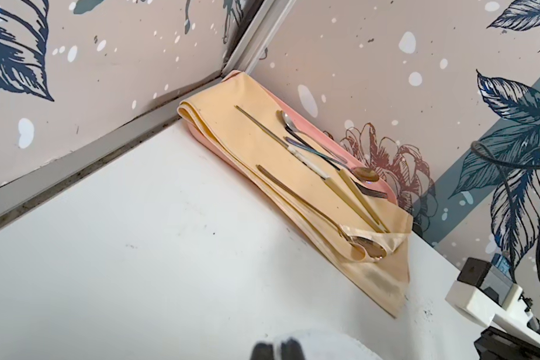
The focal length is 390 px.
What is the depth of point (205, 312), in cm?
34.3
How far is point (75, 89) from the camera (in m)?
0.39
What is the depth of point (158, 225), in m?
0.38
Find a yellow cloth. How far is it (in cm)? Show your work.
Position in the image: (234, 135)
Opposite edges: (206, 89), (408, 274)
Size in the image = sqrt((408 - 206)^2 + (274 - 89)^2) = 274 px
True size: about 39.2 cm
Depth = focal length * true size / size in the image = 390 * 39.2 / 274 = 55.8 cm
